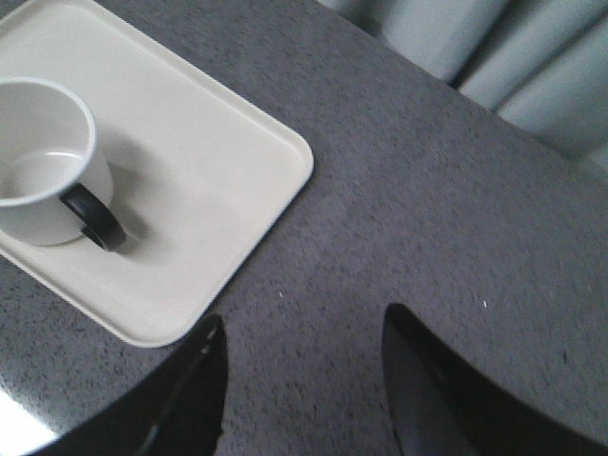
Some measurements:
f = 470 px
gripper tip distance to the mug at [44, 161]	13.6 inches
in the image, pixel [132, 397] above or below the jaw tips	Below
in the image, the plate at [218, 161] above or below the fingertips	Above
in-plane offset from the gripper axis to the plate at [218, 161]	Left by 3.0 inches, down by 1.0 inches
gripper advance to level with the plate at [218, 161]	11.7 inches
